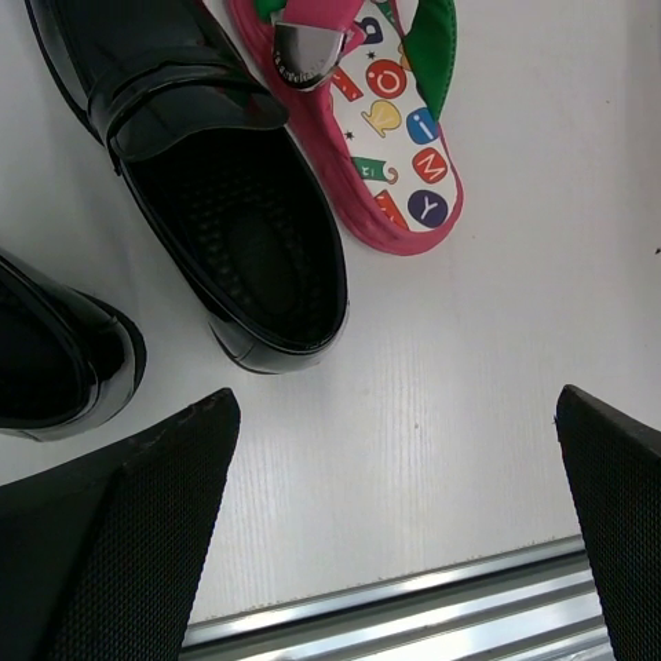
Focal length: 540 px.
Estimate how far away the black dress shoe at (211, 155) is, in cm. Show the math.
Physical size ≈ 8.6 cm
Opposite edges: (138, 202), (284, 109)
Size in the image = sqrt((284 - 138)^2 + (202 - 109)^2) = 173 px
Distance from the camera = focal length * physical size / size in the image = 540 * 8.6 / 173 = 26.8 cm
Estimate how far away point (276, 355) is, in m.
0.255
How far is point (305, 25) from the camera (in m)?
0.288
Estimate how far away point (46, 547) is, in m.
0.069
